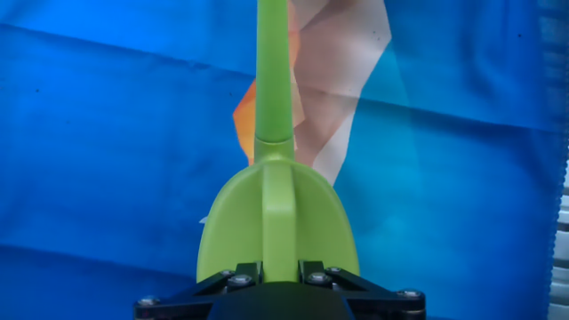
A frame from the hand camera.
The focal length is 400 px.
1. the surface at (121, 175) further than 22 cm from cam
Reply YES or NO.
YES.
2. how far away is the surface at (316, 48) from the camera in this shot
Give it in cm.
45.3
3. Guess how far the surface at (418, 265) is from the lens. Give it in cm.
43.9
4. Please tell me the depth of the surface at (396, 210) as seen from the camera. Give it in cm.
44.3
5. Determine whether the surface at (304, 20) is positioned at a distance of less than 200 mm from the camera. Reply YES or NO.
NO.
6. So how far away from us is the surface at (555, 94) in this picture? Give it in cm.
45.4
